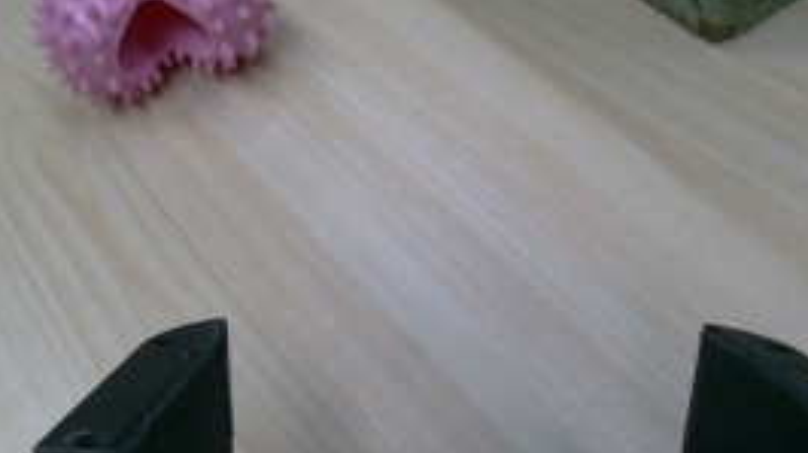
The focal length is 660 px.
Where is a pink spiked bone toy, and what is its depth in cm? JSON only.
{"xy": [156, 7], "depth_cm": 16.4}
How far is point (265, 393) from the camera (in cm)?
13.7
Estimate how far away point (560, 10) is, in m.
0.19
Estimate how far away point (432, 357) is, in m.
0.14
